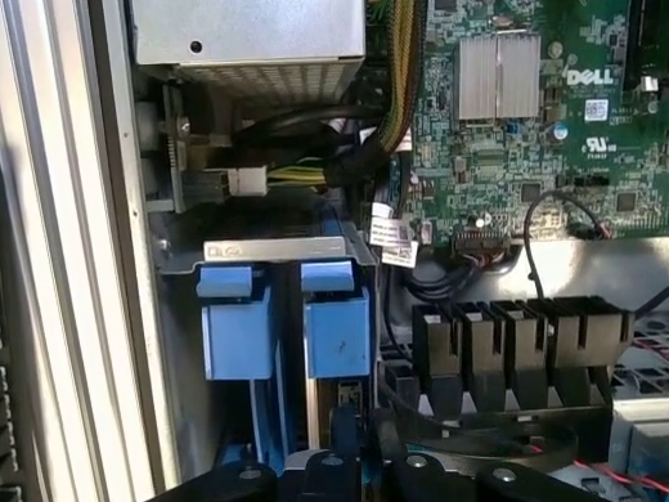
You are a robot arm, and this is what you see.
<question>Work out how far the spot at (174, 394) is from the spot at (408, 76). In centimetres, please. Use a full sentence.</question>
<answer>The straight-line distance between the spot at (174, 394) and the spot at (408, 76) is 15.2 cm.</answer>
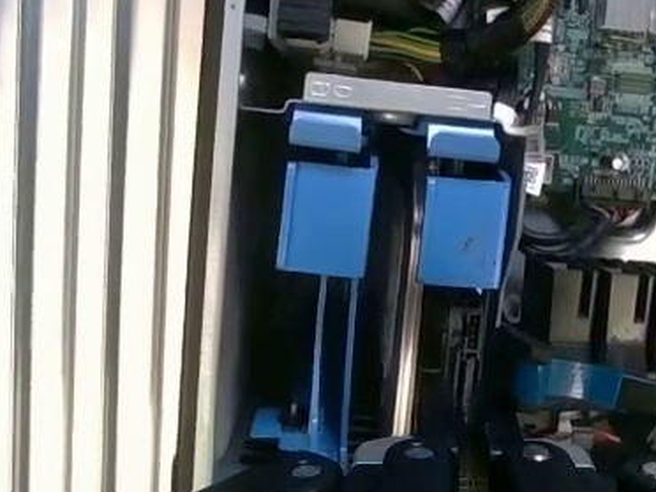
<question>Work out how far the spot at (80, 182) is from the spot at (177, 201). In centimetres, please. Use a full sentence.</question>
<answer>The straight-line distance between the spot at (80, 182) and the spot at (177, 201) is 4.4 cm.</answer>
